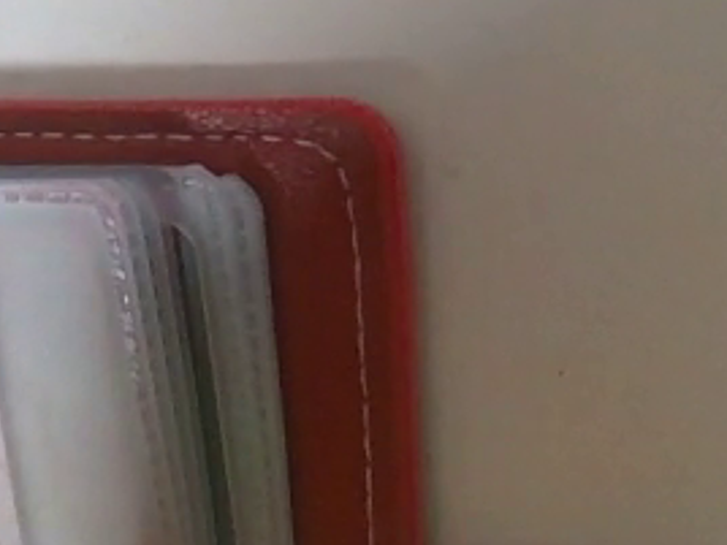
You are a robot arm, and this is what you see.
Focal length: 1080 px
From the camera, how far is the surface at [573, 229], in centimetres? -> It's 8.2 centimetres away.
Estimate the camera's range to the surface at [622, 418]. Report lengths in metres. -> Somewhere near 0.086 metres.
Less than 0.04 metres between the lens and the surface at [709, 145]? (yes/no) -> No.
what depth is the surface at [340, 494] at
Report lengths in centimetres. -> I'd say 9.3 centimetres.
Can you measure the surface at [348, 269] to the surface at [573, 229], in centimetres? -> roughly 1.8 centimetres
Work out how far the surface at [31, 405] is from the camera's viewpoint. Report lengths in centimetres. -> It's 9.2 centimetres away.
